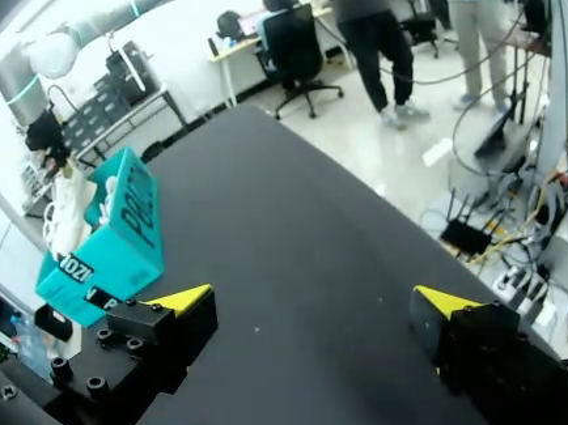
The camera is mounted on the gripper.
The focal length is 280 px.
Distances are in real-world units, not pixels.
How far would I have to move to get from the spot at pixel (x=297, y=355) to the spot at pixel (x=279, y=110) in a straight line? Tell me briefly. Approximately 100.2 inches.
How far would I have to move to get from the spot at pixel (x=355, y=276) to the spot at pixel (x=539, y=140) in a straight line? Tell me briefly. Approximately 31.1 inches.
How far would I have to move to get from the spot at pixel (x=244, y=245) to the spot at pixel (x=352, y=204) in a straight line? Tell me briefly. Approximately 7.8 inches.
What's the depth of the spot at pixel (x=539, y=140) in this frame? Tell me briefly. 22.2 inches from the camera.
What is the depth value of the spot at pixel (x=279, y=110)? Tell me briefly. About 101.3 inches from the camera.
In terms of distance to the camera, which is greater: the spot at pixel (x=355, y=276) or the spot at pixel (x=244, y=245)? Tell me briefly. The farther one is the spot at pixel (x=244, y=245).
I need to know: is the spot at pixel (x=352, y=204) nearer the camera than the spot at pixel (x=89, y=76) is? yes
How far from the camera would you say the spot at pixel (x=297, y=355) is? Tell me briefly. 12.3 inches, roughly.
